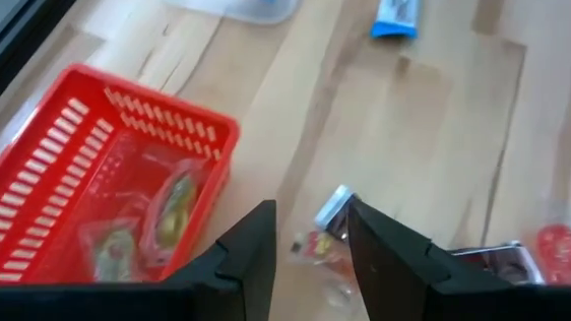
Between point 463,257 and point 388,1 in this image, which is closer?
point 463,257

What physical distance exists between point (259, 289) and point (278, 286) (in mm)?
135

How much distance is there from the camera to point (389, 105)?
23.5 cm

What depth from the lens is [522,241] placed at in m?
0.202

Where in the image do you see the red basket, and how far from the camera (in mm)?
(88, 191), 215 mm

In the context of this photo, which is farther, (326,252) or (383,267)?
(326,252)

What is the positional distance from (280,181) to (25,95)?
208mm

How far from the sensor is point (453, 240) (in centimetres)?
20.3

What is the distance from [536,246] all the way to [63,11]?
38.7 centimetres

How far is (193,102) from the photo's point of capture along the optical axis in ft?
0.791

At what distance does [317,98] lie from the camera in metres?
0.239

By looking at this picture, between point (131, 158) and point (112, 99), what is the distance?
0.142 feet

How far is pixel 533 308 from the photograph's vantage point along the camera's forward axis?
38 millimetres

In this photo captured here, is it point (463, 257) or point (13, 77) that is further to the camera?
point (13, 77)

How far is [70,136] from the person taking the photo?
0.198 metres

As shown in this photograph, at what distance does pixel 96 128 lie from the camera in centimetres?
21.1

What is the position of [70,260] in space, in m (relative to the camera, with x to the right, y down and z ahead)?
(-0.133, 0.062, 0.202)

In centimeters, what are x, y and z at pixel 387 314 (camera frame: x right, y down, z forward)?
(2.4, 3.6, 7.6)
